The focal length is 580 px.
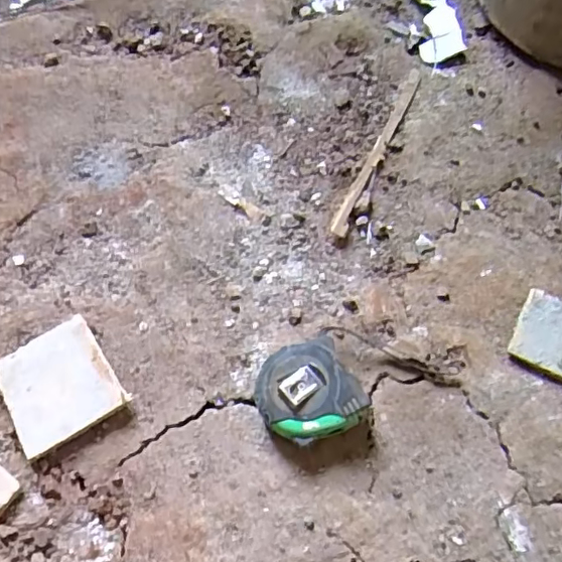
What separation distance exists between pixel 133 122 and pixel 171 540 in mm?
358

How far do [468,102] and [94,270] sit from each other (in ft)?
1.24

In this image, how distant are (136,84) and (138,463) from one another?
346 mm

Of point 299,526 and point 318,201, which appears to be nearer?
point 299,526

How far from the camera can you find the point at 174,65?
21.87 inches

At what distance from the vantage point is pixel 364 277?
485 mm

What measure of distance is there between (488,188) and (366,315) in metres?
0.17

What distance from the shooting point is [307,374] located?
1.342 feet

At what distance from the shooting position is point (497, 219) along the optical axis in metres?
0.51

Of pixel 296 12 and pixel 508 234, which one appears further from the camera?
pixel 296 12

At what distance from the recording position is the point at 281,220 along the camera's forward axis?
0.51 m

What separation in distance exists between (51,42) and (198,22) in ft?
0.47

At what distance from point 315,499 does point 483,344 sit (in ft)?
0.57

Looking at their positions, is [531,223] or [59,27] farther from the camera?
[59,27]

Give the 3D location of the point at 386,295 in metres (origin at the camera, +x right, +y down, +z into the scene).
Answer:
(0.086, 0.012, 0.474)

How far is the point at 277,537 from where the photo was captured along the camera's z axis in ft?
1.29

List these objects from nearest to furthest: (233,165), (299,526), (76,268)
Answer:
1. (299,526)
2. (76,268)
3. (233,165)

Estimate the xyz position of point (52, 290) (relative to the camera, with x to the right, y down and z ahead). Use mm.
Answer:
(-184, 8, 468)

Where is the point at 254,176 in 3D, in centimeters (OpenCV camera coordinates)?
(-2.4, -9.5, 53.0)

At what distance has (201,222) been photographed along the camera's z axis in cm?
49.8

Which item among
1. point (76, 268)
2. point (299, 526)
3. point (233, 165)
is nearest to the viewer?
point (299, 526)

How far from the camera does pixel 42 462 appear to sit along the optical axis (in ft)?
1.34

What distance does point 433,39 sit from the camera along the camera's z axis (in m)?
0.57
